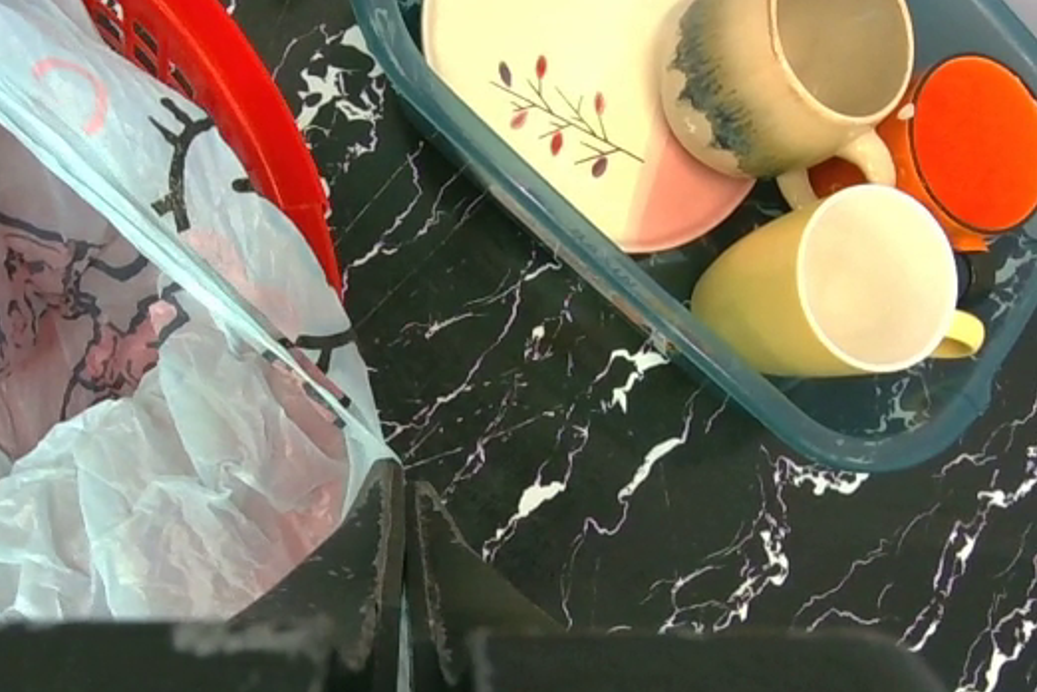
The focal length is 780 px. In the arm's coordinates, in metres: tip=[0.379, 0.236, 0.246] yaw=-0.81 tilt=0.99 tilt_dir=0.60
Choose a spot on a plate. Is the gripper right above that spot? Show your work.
Plate: pixel (549, 6)
Going straight down, the gripper lands at: (298, 485)
Offset right in the image ≈ 0.123 m
Offset up in the image ≈ 0.243 m
Image right, in the arm's axes = (cos(yaw), sin(yaw)) = (cos(-0.81), sin(-0.81)) = (0.689, -0.724)
Image up, in the arm's axes = (-sin(yaw), cos(yaw)) = (0.724, 0.689)
Move = offset right · image right + offset up · image up = 0.123 · (0.689, -0.724) + 0.243 · (0.724, 0.689) = (0.261, 0.078) m
New position = tip + move = (0.379, 0.236) + (0.261, 0.078) = (0.640, 0.314) m
Distance to move = √(0.261² + 0.078²) = 0.272 m
Lined up (within 0.02 m)? 0.272 ≥ 0.02, so no
